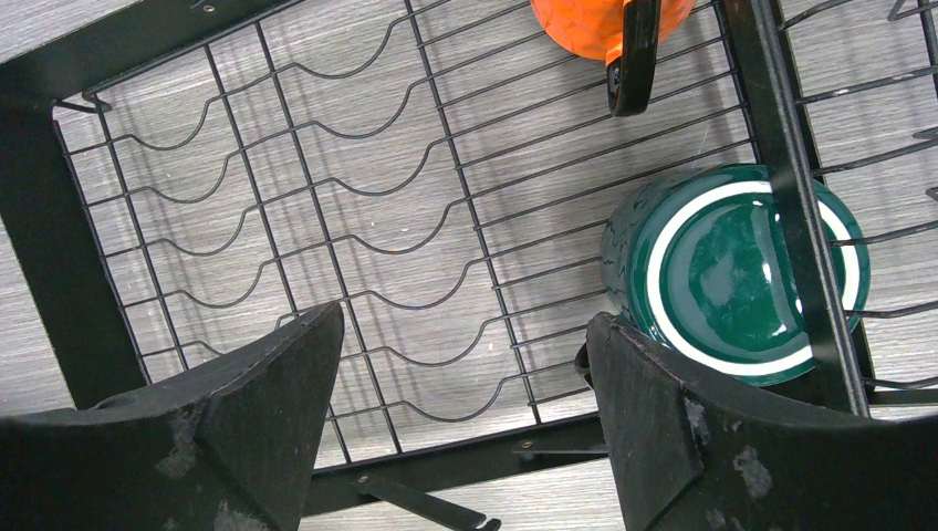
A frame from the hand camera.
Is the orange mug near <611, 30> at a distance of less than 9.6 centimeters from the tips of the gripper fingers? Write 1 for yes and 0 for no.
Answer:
0
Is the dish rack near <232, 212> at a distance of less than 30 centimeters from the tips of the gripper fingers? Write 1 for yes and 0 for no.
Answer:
1
